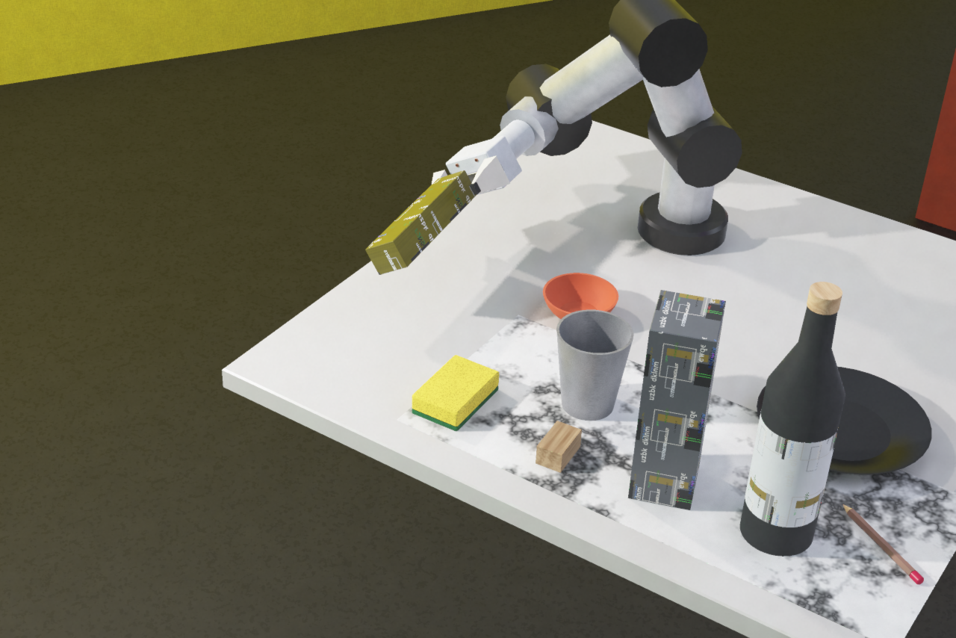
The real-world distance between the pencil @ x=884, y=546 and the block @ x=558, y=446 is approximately 35 cm.
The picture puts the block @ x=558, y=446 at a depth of 163 cm.
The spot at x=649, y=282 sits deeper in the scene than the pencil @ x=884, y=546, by 40 cm.
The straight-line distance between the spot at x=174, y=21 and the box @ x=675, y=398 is 318 cm.
